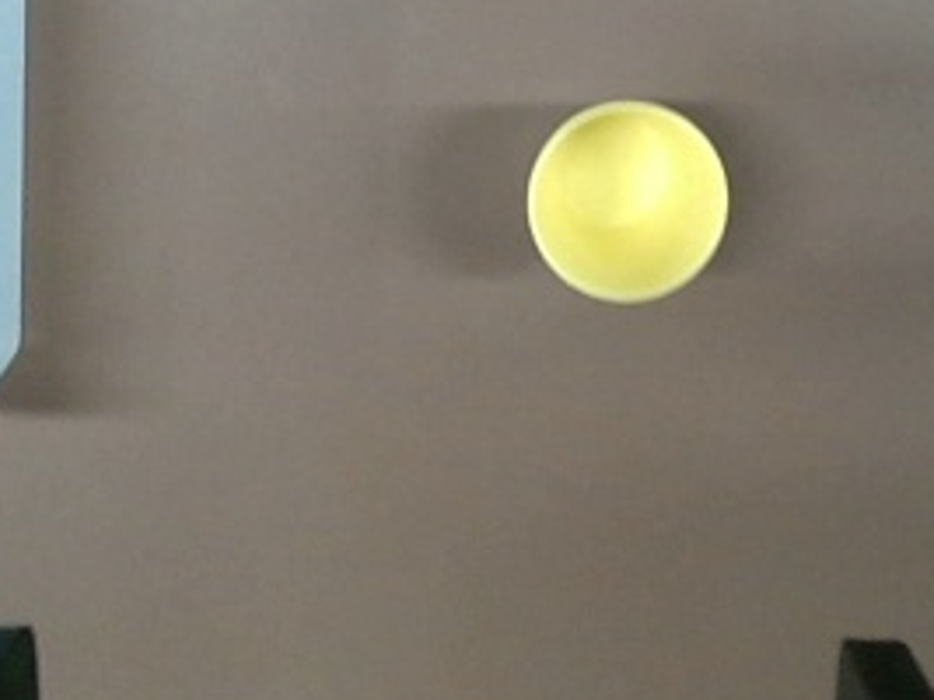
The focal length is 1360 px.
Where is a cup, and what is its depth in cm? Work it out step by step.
Pixel: (627, 204)
Edges: (526, 201), (729, 201)
Size in pixels = 729 − 526 = 203 px
Physical size ≈ 8.6 cm
Distance from the camera = focal length × physical size ÷ size in pixels = 1360 × 8.6 ÷ 203 = 57.6 cm
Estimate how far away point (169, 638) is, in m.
0.643
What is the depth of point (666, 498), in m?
0.639
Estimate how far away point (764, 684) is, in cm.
65.9
